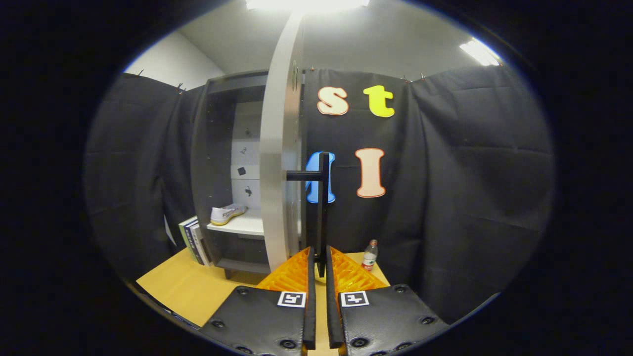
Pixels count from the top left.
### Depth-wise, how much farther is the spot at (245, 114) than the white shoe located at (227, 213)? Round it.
approx. 16 centimeters

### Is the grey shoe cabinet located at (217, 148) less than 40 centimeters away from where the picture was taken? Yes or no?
no

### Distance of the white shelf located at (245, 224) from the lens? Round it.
approx. 51 centimeters

